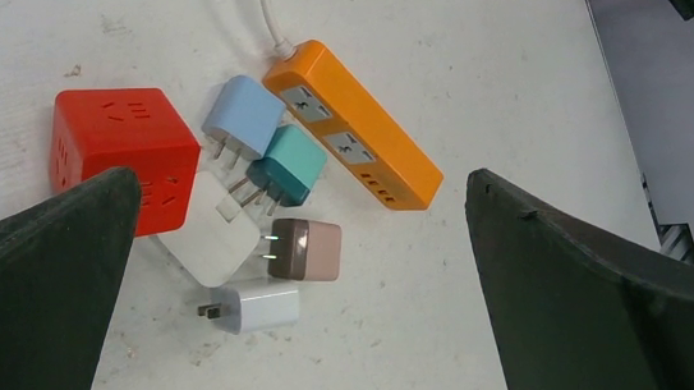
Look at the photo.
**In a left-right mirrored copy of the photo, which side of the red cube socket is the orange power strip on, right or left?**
left

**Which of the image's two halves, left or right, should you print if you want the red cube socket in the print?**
left

